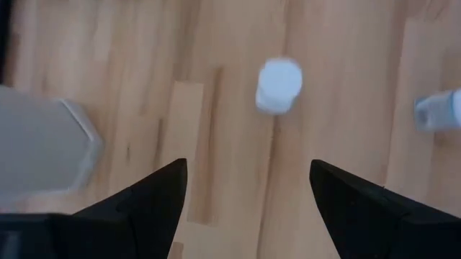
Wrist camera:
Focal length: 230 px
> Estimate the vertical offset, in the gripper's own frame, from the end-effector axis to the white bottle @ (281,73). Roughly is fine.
3 cm up
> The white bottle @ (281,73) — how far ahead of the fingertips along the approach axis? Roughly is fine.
12 cm
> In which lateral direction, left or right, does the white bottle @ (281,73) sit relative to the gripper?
right
